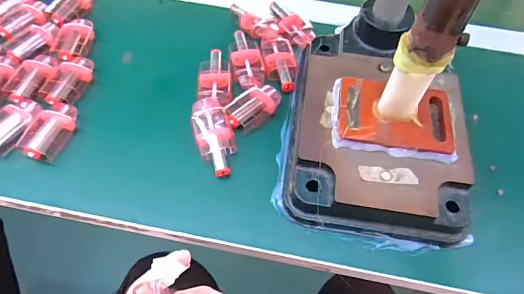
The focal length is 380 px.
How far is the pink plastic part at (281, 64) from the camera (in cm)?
42.1
